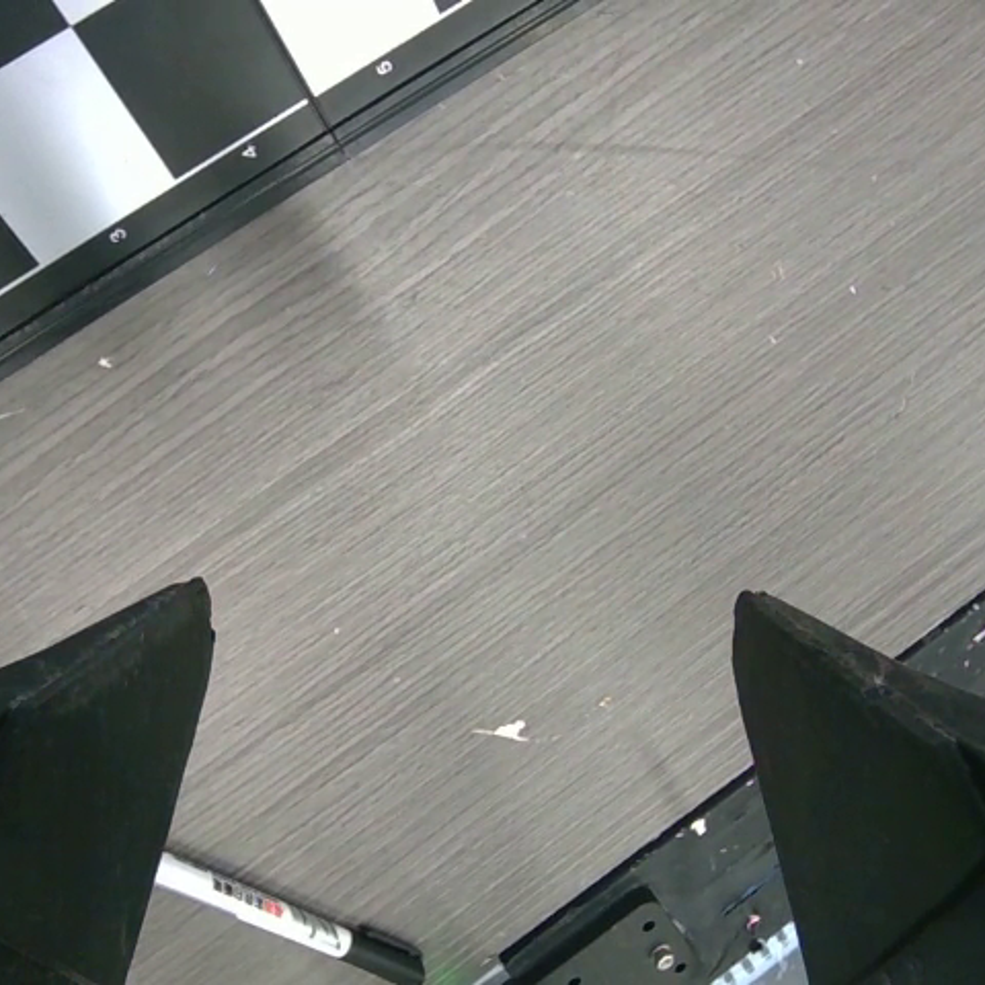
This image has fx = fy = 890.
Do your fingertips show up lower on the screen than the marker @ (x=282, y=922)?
no
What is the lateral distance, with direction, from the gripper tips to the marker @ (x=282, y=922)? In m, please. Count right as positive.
-0.068
